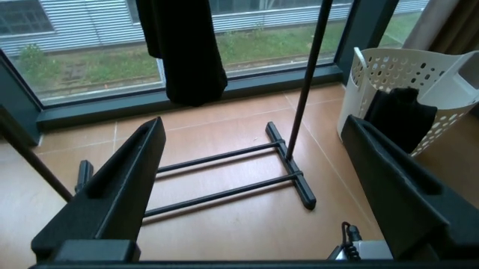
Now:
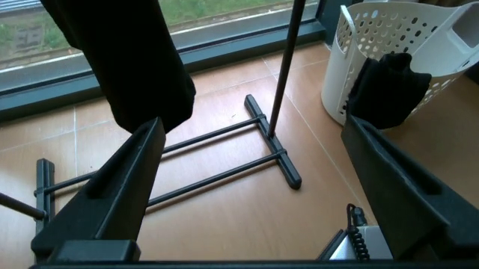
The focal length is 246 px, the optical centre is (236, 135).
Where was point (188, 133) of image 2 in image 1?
[212, 150]
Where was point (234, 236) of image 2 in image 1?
[248, 246]
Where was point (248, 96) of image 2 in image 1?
[269, 123]
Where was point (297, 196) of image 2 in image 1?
[311, 216]
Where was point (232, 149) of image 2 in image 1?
[251, 168]
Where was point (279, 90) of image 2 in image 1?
[298, 113]
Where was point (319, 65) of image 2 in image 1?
[336, 102]
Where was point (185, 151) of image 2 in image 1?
[209, 166]
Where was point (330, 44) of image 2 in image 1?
[346, 83]
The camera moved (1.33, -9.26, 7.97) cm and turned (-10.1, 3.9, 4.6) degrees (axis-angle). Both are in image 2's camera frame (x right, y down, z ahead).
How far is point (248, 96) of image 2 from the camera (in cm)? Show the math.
Match in image 1: (269, 123)
Lens distortion: small
Corrected for the turn = (269, 123) rotated by (10.1, -3.9, -4.6) degrees = (250, 77)
Shift in y = 77 - 96 = -19 px
Pixels from centre = 77 - 135 = -58 px
Depth = (focal length * move down - pixels from centre * move ahead) / shift = (246 * (-9.26) - (-58) * 7.97) / (-19) = (-2277.96 - (-462.26)) / (-19) = -1815.7 / (-19) = 95.6 cm
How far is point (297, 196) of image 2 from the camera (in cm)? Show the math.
Match in image 1: (311, 216)
Lens distortion: small
Corrected for the turn = (311, 216) rotated by (10.1, -3.9, -4.6) degrees = (295, 164)
Shift in y = 164 - 196 = -32 px
Pixels from centre = 164 - 135 = 29 px
Depth = (focal length * move down - pixels from centre * move ahead) / shift = (246 * (-9.26) - 29 * 7.97) / (-32) = (-2277.96 - 231.13) / (-32) = -2509.09 / (-32) = 78.4 cm
